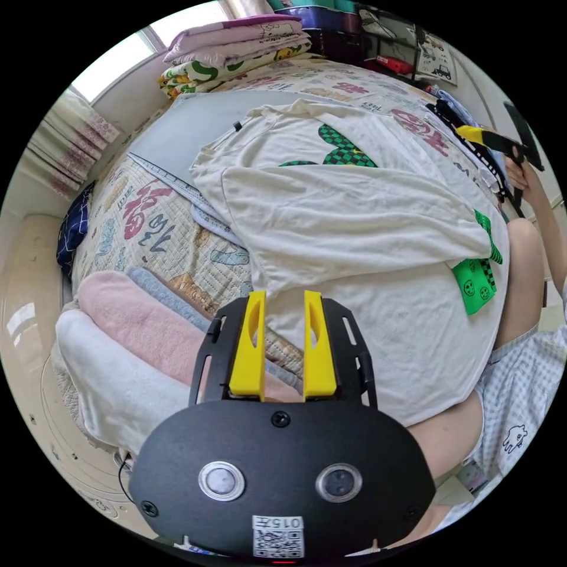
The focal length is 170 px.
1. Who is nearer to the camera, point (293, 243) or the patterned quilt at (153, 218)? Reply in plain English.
Point (293, 243), it seems.
